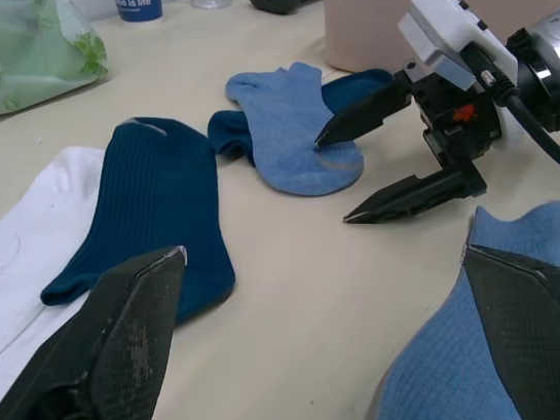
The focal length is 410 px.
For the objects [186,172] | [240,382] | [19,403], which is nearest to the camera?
[19,403]

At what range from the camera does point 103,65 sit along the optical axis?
0.43 metres

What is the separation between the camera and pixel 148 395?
73mm

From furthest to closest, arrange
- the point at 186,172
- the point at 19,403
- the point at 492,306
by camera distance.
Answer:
1. the point at 186,172
2. the point at 492,306
3. the point at 19,403

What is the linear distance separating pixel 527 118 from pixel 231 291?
0.17 meters

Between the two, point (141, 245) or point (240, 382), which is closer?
point (240, 382)

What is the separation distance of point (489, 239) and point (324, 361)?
0.405ft

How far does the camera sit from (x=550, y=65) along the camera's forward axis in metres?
0.22

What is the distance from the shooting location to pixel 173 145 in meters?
0.31

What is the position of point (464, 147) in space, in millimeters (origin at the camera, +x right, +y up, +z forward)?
(108, 37, 236)

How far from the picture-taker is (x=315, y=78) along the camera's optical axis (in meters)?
0.41

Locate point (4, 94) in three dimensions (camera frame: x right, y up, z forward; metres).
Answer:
(-0.247, 0.103, 0.369)

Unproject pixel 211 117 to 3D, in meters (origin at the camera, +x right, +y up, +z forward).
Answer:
(-0.063, 0.084, 0.374)

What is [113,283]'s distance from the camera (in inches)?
2.84

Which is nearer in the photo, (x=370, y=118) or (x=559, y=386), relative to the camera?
(x=559, y=386)

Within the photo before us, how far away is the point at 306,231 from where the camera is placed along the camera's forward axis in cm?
25.4

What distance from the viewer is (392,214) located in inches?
9.92

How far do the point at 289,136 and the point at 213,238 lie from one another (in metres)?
0.12

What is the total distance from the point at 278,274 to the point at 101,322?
6.65 inches

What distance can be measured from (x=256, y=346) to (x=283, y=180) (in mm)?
128

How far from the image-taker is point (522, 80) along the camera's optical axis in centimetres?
22.1

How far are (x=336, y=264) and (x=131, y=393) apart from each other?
175 mm

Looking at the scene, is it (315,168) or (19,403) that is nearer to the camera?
(19,403)
